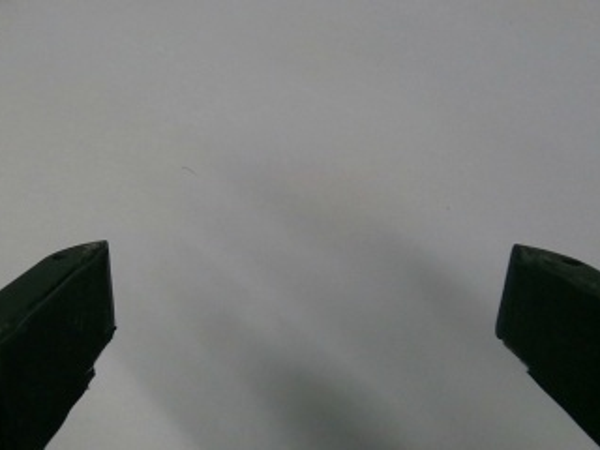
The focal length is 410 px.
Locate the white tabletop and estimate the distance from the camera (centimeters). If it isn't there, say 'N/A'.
x=261, y=122, 21.1 centimetres
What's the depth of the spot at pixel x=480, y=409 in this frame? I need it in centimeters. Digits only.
14.1
